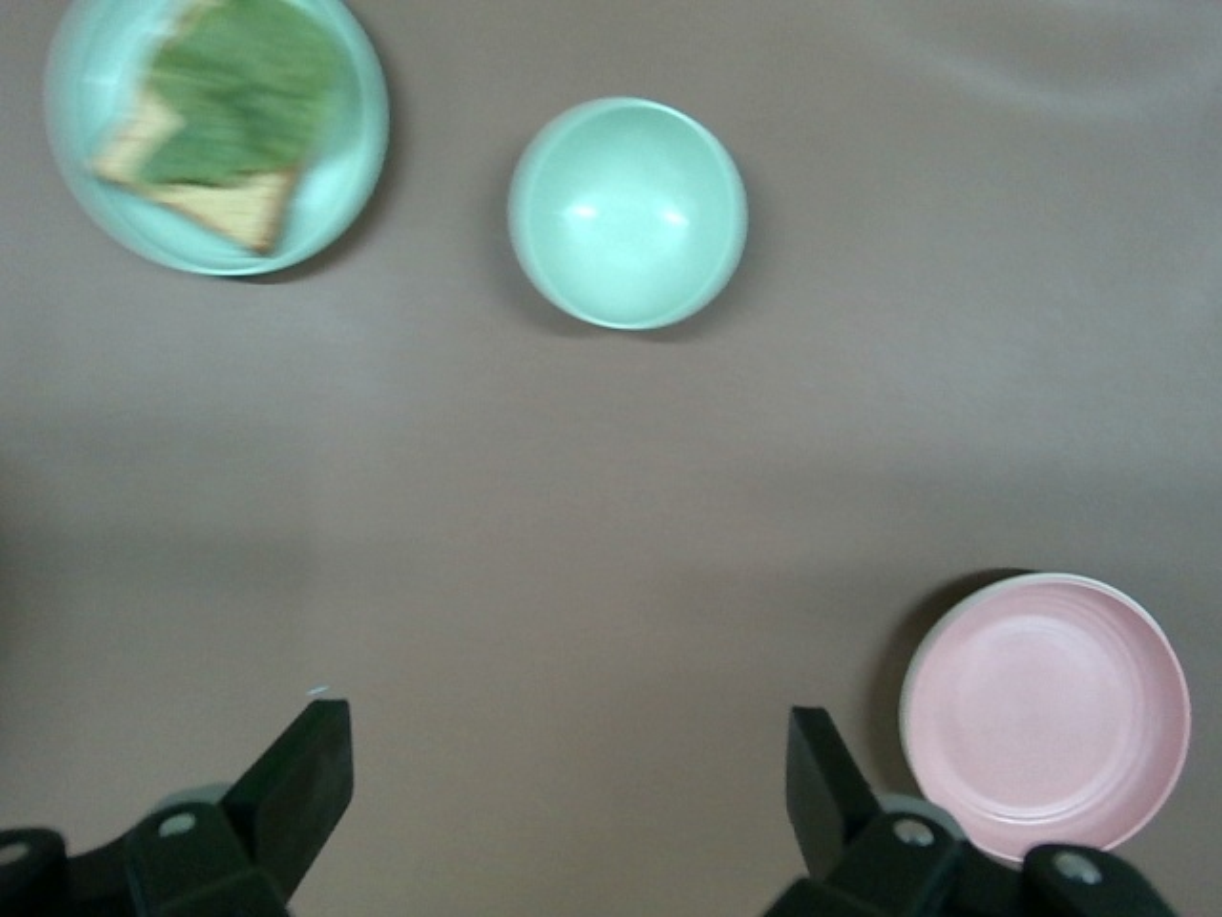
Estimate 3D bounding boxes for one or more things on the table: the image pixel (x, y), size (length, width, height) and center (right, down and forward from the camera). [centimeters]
1. mint green bowl: [625, 213], [13.9, 13.2, 5.1], [1.0, -15.0, 46.9] cm

